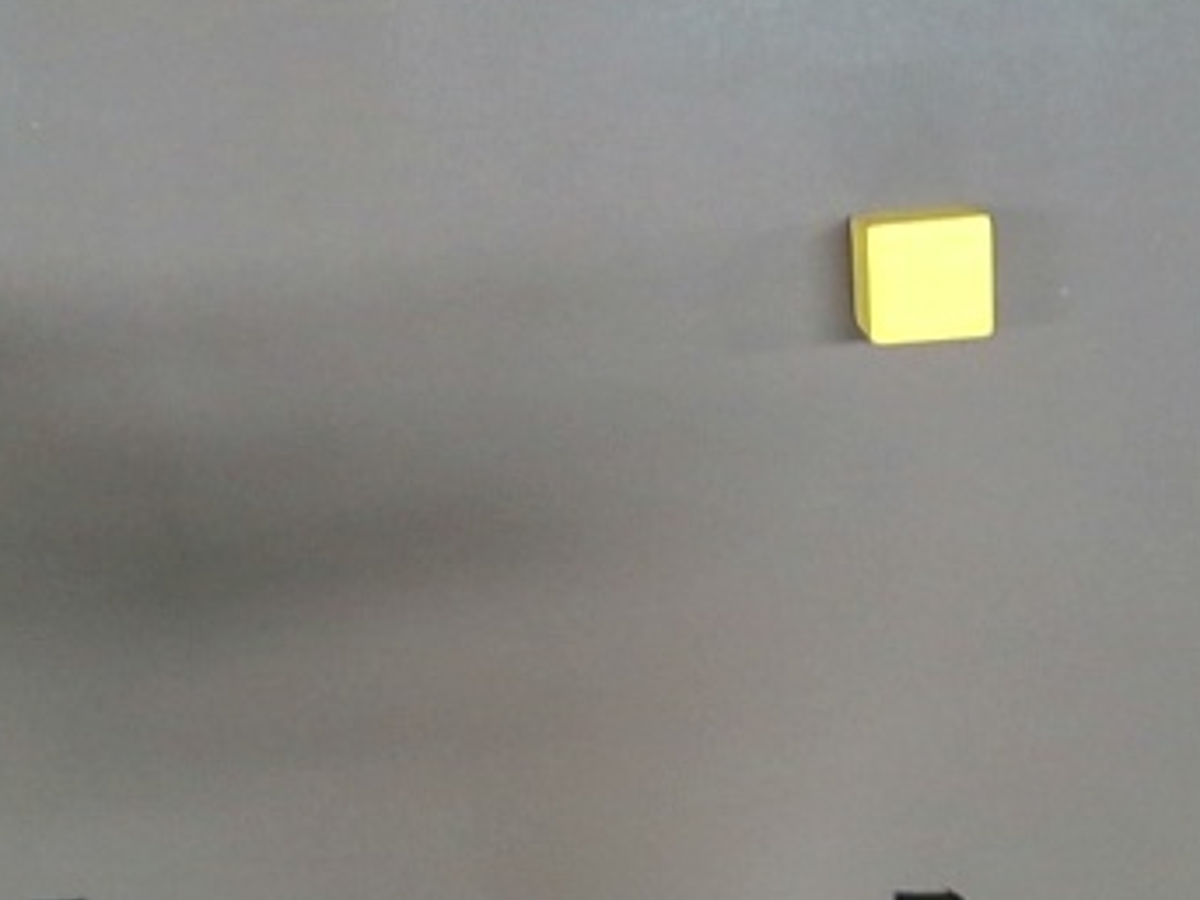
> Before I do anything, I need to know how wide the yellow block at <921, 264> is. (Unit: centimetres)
5cm, roughly.
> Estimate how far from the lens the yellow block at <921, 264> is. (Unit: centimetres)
The camera is 55cm from the yellow block at <921, 264>.
